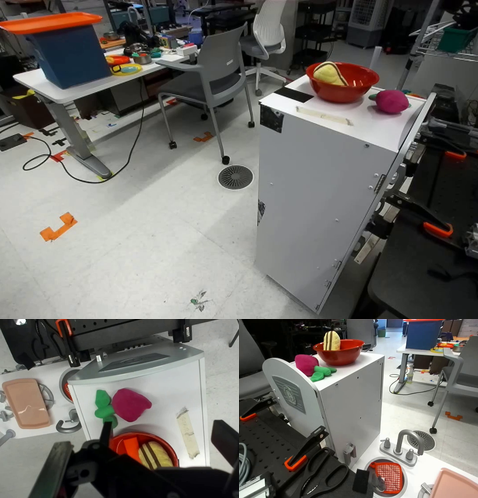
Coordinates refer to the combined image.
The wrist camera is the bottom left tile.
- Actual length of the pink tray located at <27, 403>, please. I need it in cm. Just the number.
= 22.3
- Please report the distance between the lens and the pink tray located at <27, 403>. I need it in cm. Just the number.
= 76.9
